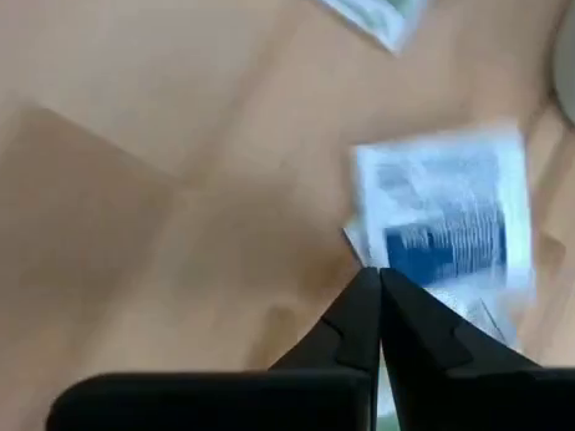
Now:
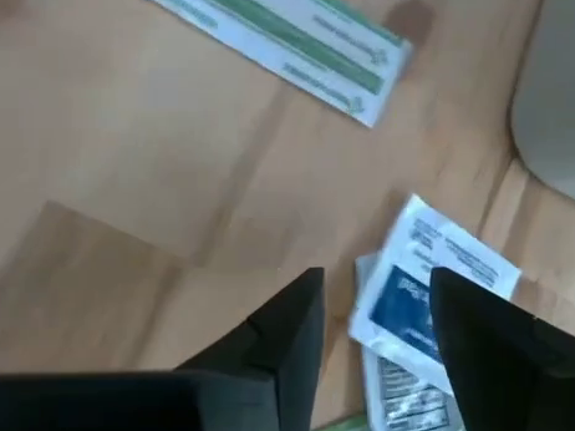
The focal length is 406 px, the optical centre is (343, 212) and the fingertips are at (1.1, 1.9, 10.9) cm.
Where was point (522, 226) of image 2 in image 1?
[551, 183]
